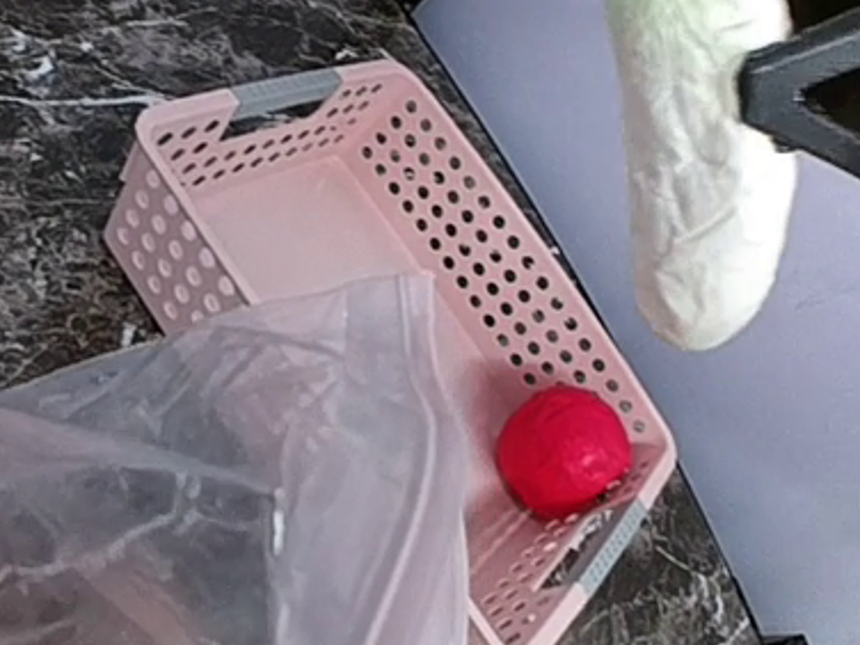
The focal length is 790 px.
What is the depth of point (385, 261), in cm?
48.5
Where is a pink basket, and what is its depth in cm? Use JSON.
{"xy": [364, 188], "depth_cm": 50.0}
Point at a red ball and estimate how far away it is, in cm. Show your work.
Location: (566, 444)
Endpoints: (514, 491), (611, 408)
Size in the image = √((611 - 514)² + (491 - 408)²) = 128 px
True size ≈ 7.3 cm
Depth = focal length · true size / size in the image = 790 · 7.3 / 128 = 45.1 cm
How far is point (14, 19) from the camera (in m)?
0.42
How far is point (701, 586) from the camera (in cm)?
53.3
